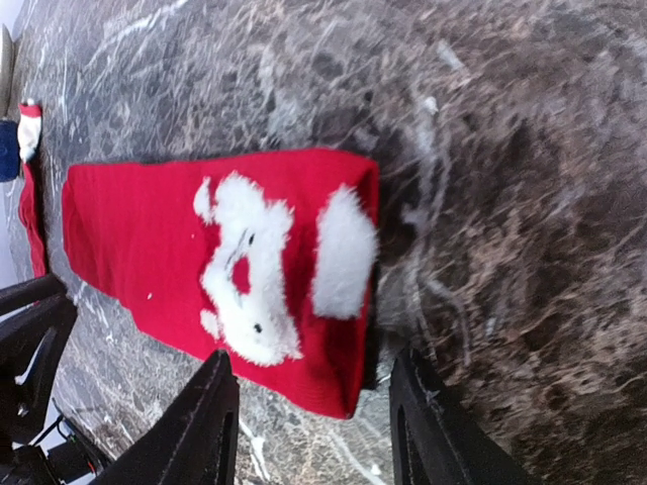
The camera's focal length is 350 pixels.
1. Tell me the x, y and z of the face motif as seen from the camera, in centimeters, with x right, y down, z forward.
[-2.1, 1.2, 10.3]
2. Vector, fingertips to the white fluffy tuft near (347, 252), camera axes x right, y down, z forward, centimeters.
[0.7, -2.8, 0.2]
